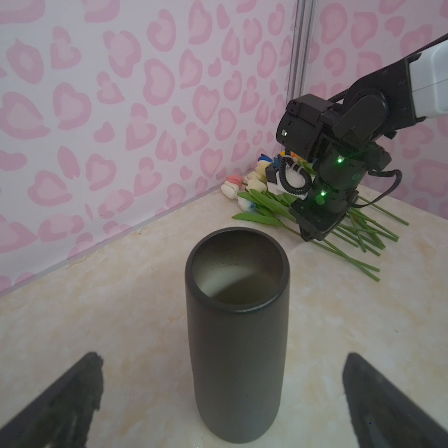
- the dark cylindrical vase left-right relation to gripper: Right
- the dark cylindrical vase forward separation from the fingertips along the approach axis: 104 millimetres
